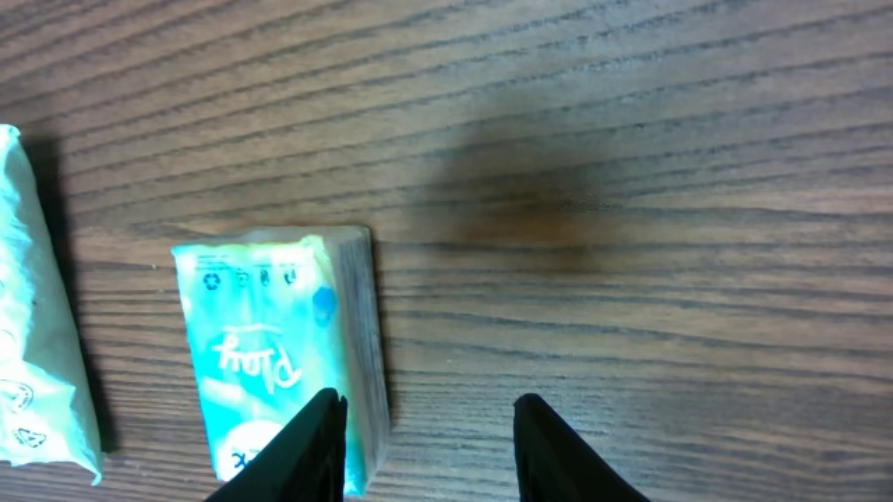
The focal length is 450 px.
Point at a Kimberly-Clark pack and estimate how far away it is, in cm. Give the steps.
Position in the image: (276, 286)
Opposite edges: (195, 373), (380, 354)
Size in the image = sqrt((380 - 195)^2 + (373 - 354)^2) = 186 px
Actual size: about 5.1 cm
Distance from the camera = focal length * actual size / size in the image = 450 * 5.1 / 186 = 12.3 cm
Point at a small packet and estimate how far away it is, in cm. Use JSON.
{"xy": [48, 416], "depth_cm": 15.4}
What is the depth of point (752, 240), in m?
0.118
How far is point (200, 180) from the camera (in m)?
0.147
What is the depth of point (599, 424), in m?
0.135
